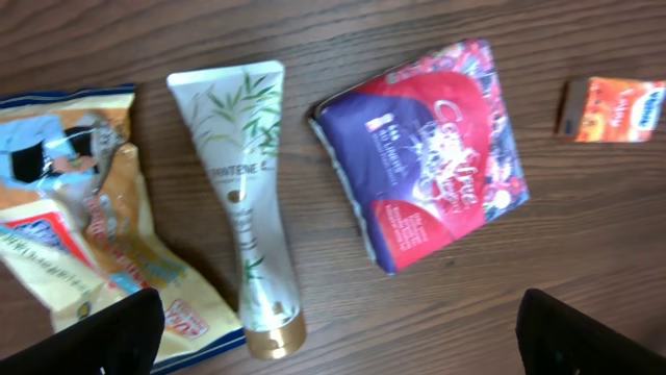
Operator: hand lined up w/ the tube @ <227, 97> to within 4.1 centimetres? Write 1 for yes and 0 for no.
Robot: 0
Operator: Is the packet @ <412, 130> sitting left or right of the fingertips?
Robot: right
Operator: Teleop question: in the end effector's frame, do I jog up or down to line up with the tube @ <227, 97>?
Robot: up
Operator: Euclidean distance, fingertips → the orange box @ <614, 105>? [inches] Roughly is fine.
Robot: 12 inches
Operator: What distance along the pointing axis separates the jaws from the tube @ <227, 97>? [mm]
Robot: 152 millimetres
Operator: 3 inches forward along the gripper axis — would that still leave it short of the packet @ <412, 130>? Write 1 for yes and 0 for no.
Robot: 1
